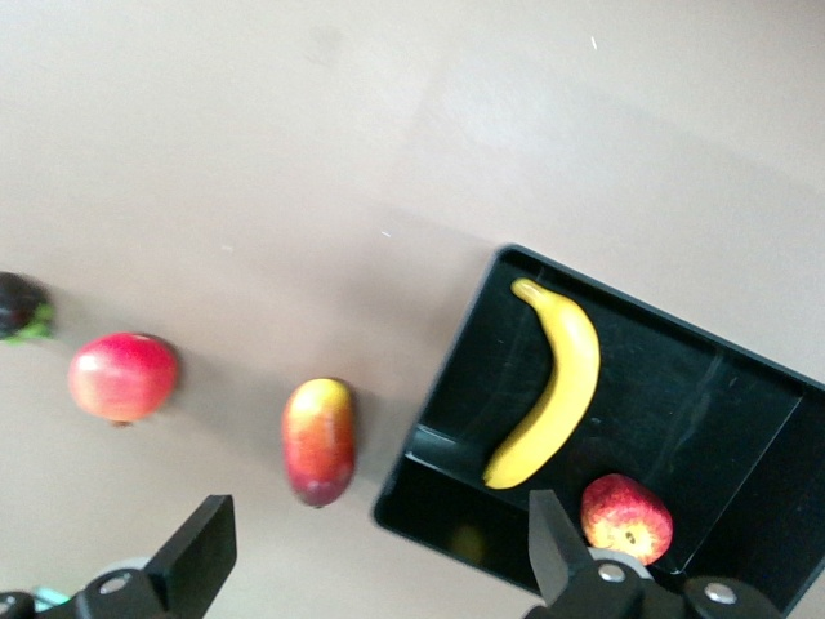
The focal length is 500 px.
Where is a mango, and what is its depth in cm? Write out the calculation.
Pixel: (320, 440)
Edge pixels: (319, 379), (319, 507)
Size in pixels = 507 - 379 = 128 px
Real size ≈ 11.2 cm
Distance = focal length · real size / size in pixels = 500 · 11.2 / 128 = 43.8 cm
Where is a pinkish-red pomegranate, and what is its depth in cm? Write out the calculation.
Pixel: (123, 378)
Edge pixels: (116, 420), (130, 332)
Size in pixels = √((130 - 116)² + (420 - 332)²) = 89 px
Real size ≈ 8.0 cm
Distance = focal length · real size / size in pixels = 500 · 8.0 / 89 = 44.9 cm
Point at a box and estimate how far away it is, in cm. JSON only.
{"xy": [696, 401], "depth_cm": 44.0}
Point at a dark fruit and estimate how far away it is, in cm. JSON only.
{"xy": [19, 308], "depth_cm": 45.1}
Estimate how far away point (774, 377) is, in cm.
42.7
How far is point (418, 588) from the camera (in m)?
0.525
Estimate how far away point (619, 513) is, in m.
0.432
